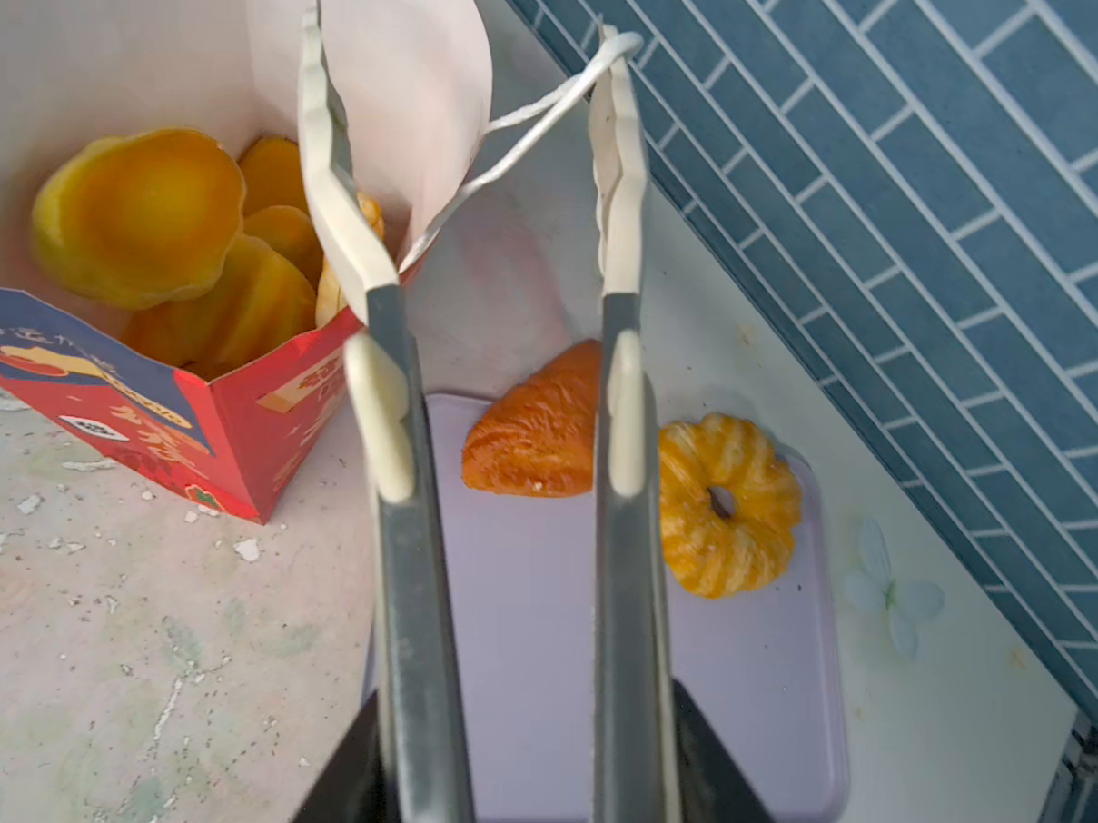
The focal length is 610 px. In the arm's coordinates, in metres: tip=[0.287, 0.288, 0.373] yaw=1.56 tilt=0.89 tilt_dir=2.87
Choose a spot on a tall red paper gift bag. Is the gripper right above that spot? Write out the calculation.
Tall red paper gift bag: pixel (235, 397)
Where the gripper would land: (510, 715)
Gap right in the picture ≈ -0.062 m
Gap up in the picture ≈ 0.084 m
Picture right, in the arm's axes = (cos(yaw), sin(yaw)) = (cos(1.56), sin(1.56)) = (0.011, 1.000)
Picture up, in the arm's axes = (-sin(yaw), cos(yaw)) = (-1.000, 0.011)
Move = gap right × picture right + gap up × picture up = -0.062 × (0.011, 1.000) + 0.084 × (-1.000, 0.011) = (-0.085, -0.061) m
Target = tip + move = (0.287, 0.288) + (-0.085, -0.061) = (0.202, 0.227) m
Distance to move = √((-0.085)² + (-0.061)²) = 0.105 m
Lined up (within 0.02 m)? 0.105 ≥ 0.02, so no
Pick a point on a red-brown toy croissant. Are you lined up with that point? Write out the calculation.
Red-brown toy croissant: pixel (532, 424)
Where the gripper would land: (510, 715)
Gap right in the picture ≈ 0.114 m
Gap up in the picture ≈ 0.137 m
Picture right, in the arm's axes = (cos(yaw), sin(yaw)) = (cos(1.56), sin(1.56)) = (0.011, 1.000)
Picture up, in the arm's axes = (-sin(yaw), cos(yaw)) = (-1.000, 0.011)
Move = gap right × picture right + gap up × picture up = 0.114 × (0.011, 1.000) + 0.137 × (-1.000, 0.011) = (-0.136, 0.116) m
Target = tip + move = (0.287, 0.288) + (-0.136, 0.116) = (0.151, 0.404) m
Distance to move = √((-0.136)² + 0.116²) = 0.179 m
Lined up (within 0.02 m)? 0.179 ≥ 0.02, so no
